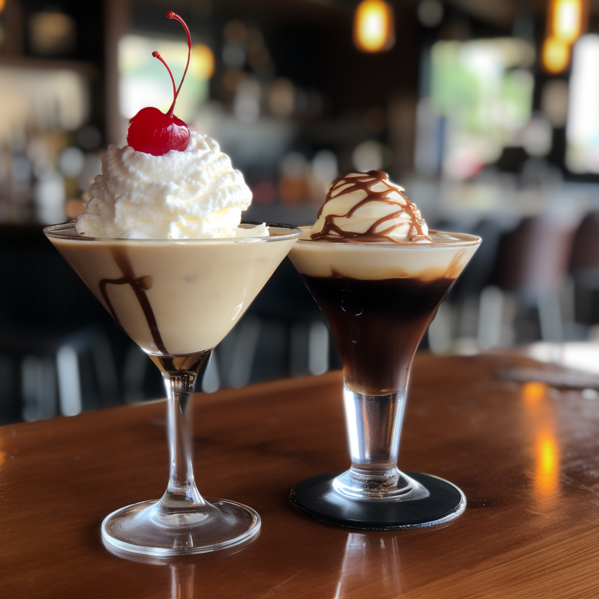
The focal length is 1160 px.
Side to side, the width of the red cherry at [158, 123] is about 0.9 inches.
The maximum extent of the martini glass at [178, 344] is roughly 5.6 inches.
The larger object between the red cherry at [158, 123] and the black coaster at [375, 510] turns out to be the black coaster.
